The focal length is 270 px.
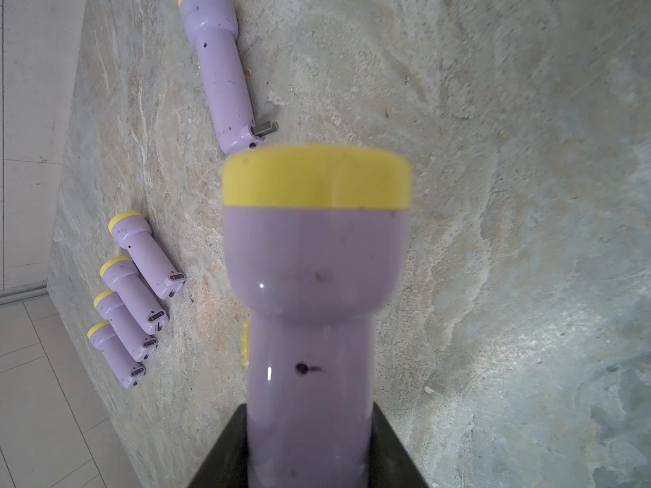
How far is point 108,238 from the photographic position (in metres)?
0.457

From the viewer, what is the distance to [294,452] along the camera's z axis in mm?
64

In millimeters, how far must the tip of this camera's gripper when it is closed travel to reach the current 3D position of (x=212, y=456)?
36

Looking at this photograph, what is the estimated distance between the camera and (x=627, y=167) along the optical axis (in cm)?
15.9

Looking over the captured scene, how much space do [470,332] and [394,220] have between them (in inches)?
6.94

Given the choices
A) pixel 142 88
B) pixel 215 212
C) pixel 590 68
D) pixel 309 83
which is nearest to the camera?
pixel 590 68

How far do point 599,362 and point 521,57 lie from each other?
0.172m

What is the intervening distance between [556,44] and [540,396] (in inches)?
7.74

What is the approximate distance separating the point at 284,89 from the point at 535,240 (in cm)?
21.7

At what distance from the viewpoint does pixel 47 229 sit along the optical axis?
0.556 m

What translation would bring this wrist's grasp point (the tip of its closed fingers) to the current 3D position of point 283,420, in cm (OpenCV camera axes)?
(-0.3, -1.5, -2.7)

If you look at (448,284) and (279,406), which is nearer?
(279,406)

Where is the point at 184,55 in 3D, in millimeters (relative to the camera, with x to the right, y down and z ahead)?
(-155, -192, 298)

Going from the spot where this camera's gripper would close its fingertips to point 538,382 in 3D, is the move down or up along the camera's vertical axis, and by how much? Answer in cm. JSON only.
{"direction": "down", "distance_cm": 3.0}

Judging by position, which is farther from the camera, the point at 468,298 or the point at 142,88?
the point at 142,88

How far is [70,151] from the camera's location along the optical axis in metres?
0.473

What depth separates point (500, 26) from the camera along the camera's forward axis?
0.173m

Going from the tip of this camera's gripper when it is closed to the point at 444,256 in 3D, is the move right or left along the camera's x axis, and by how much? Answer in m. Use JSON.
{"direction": "right", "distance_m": 0.092}

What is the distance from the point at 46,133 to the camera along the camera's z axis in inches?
17.52

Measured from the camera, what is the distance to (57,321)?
27.78 inches

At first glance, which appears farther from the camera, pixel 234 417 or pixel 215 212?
pixel 215 212

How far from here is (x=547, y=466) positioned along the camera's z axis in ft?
0.631

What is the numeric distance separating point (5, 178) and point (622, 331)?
80.1cm

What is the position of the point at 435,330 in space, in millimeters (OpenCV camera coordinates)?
(84, 63, 215)

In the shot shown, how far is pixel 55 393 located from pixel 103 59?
744 millimetres

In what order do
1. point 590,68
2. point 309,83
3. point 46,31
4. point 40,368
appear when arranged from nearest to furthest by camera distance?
point 590,68 < point 309,83 < point 46,31 < point 40,368

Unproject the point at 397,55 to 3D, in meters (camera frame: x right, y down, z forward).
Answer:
(0.048, -0.120, 0.200)
